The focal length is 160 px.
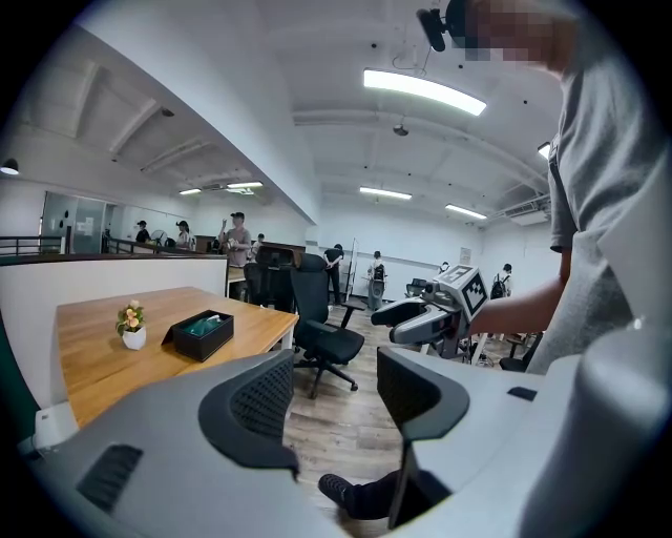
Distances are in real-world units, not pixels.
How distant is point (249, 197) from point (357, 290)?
5.26 metres

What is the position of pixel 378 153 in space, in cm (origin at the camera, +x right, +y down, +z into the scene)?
(95.2, -254.4, 295.0)

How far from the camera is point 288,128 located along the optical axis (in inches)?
81.65

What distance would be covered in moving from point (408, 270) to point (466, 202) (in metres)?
2.77

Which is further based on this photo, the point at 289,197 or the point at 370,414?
the point at 289,197

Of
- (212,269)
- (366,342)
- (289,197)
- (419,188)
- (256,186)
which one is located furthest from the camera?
(256,186)

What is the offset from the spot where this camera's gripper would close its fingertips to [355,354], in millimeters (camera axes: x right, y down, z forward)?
(157, 641, 1078)

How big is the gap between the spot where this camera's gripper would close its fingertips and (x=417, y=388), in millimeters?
61

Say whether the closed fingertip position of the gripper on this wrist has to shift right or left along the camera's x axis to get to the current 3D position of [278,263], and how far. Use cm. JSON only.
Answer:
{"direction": "left", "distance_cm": 49.8}

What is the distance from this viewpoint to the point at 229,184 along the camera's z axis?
396.1cm

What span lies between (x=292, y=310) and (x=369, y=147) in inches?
135.81

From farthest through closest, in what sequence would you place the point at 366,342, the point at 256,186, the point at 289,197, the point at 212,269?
the point at 256,186 → the point at 289,197 → the point at 366,342 → the point at 212,269

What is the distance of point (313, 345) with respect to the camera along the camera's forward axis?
1125mm

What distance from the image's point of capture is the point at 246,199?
17.292ft

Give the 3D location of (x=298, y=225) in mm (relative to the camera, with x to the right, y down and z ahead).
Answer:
(-1239, -1502, 5182)

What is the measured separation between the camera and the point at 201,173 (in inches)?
153.50

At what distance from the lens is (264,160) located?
1792 mm

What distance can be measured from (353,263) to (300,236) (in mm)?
1982

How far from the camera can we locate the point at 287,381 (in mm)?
79

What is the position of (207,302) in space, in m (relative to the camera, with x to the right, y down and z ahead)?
(-0.831, 0.213, 0.852)

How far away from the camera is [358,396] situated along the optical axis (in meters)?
1.15

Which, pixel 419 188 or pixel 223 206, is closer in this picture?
pixel 419 188

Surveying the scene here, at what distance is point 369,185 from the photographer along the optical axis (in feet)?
13.75

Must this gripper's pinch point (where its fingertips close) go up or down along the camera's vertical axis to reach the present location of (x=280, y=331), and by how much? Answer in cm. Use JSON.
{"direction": "down", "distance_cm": 24.7}

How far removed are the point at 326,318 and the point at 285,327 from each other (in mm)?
851

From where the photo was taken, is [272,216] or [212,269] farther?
[272,216]

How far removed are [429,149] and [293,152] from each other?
8.796ft
